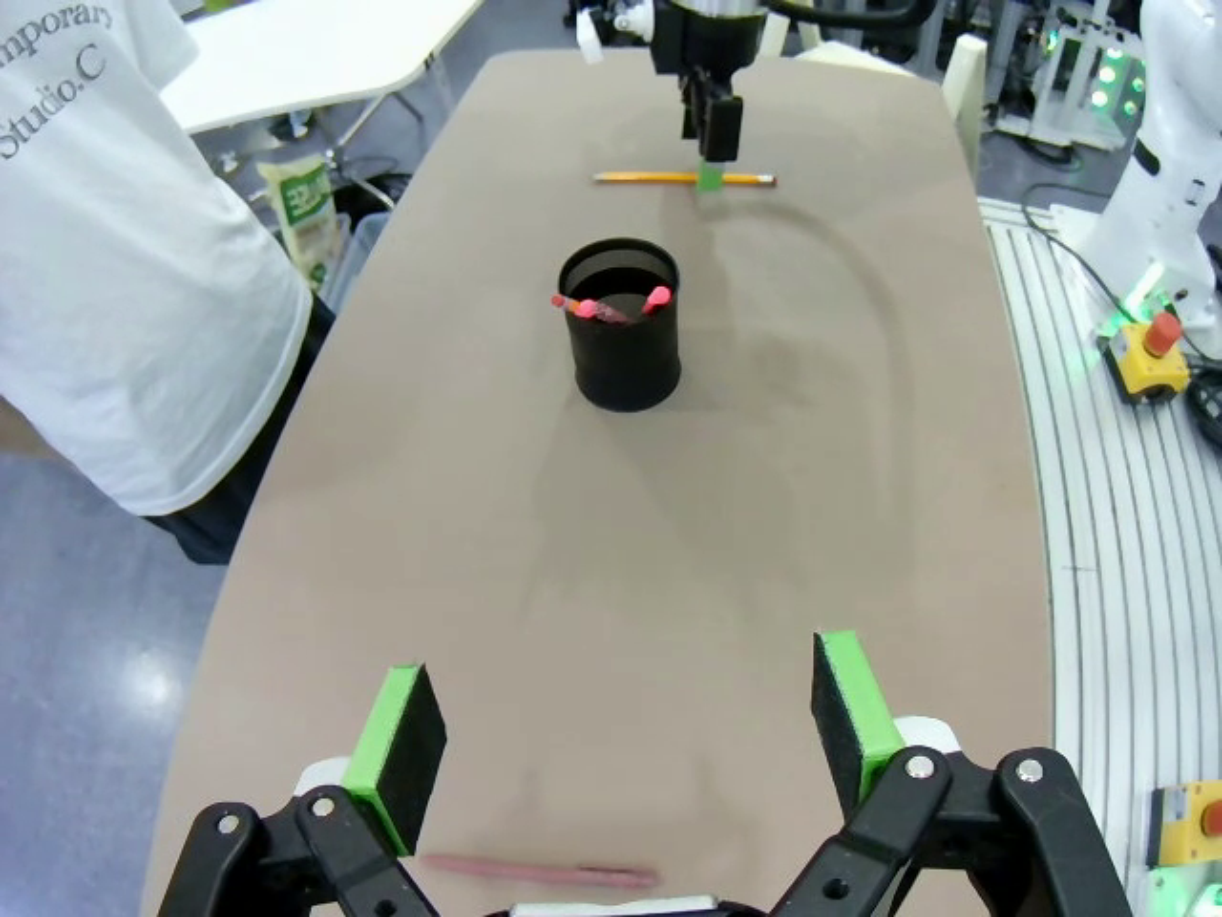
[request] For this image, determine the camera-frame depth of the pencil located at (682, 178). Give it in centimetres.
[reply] 64.7 centimetres, roughly.
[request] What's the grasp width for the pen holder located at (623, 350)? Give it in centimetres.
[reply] About 7.3 centimetres.
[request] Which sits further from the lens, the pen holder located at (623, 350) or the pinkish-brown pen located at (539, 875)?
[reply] The pen holder is the more distant one.
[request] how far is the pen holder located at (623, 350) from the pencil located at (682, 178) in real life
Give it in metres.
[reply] Approximately 0.293 metres.
